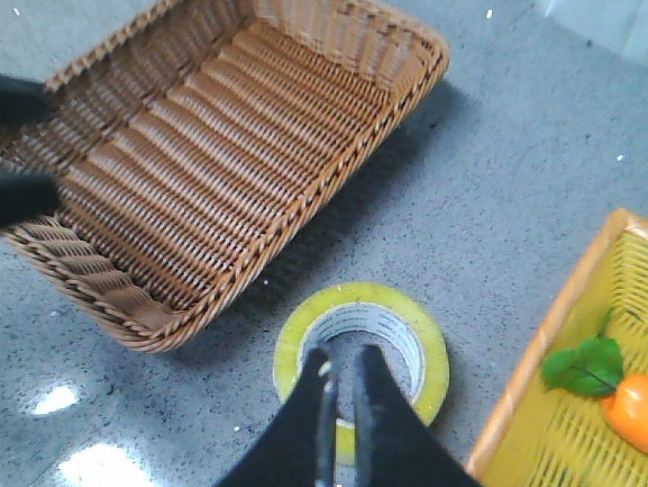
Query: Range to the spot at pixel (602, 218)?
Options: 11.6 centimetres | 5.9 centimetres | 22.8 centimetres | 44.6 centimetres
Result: 44.6 centimetres
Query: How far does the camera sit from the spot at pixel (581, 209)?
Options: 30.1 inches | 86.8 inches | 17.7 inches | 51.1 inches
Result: 17.7 inches
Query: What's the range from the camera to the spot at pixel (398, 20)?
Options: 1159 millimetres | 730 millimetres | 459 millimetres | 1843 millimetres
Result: 459 millimetres
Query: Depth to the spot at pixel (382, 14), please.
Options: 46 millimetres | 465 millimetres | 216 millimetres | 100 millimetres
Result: 465 millimetres
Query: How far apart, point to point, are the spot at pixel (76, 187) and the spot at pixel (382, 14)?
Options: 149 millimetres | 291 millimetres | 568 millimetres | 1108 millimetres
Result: 291 millimetres
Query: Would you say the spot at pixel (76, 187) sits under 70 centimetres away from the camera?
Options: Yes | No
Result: Yes
